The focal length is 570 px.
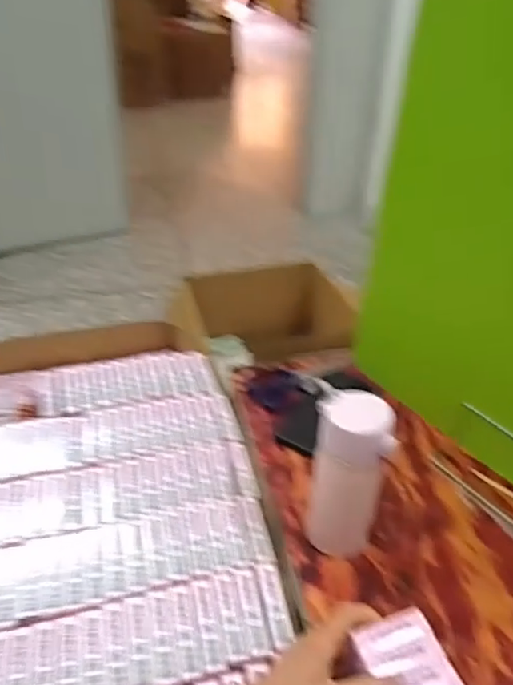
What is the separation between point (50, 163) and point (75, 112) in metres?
0.22

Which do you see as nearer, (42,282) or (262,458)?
(262,458)

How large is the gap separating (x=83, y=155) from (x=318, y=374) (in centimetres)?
171.8

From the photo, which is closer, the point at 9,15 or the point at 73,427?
the point at 73,427

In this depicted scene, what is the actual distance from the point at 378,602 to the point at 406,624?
116 millimetres

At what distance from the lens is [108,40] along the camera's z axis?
6.914 ft

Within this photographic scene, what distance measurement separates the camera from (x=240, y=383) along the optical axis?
0.85 meters

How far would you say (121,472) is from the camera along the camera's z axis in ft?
2.31

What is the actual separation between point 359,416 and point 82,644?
1.092 feet

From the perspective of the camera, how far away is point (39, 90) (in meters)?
2.04

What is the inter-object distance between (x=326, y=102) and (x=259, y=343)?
1424 mm

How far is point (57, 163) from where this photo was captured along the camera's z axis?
87.71 inches

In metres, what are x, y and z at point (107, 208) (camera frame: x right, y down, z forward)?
(-0.580, -0.521, 2.238)

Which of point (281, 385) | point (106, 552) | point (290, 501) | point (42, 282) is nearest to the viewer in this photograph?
point (106, 552)

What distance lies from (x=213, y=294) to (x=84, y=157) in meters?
1.08

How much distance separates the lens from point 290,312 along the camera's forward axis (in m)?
1.53

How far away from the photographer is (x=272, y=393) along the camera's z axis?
840 millimetres

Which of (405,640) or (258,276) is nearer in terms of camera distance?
(405,640)

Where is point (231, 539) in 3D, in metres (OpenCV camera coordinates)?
(-0.027, 0.218, 0.637)

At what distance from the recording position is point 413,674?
443 mm

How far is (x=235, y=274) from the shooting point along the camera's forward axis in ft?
4.83

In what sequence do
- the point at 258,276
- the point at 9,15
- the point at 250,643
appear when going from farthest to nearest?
1. the point at 9,15
2. the point at 258,276
3. the point at 250,643

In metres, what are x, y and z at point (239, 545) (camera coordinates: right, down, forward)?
(-0.018, 0.223, 0.629)
